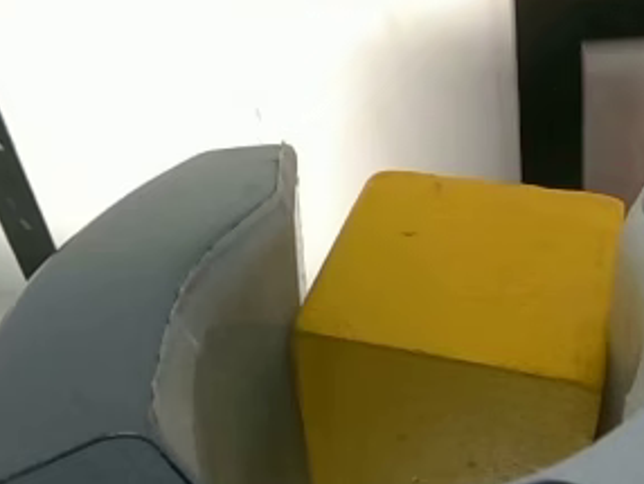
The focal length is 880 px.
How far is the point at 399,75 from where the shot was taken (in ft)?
0.833

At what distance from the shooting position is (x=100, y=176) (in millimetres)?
301

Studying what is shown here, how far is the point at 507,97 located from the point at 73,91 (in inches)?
5.41

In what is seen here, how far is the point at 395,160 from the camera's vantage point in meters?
0.271

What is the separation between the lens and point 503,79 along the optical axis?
247 mm

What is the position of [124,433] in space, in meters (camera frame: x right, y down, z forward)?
(-0.017, 0.017, 0.076)

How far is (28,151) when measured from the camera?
302 mm

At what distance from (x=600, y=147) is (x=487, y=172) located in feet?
0.108

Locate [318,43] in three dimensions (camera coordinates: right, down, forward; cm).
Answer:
(-0.1, -5.7, 25.4)

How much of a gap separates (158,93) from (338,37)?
0.062 meters

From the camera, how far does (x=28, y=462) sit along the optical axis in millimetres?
75

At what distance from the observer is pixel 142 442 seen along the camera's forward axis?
7.5 centimetres

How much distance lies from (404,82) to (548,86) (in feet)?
0.132

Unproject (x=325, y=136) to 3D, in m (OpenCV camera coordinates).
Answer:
(0.001, -0.033, 0.272)

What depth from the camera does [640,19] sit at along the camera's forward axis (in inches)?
9.02

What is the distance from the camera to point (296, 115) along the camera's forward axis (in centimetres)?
27.0
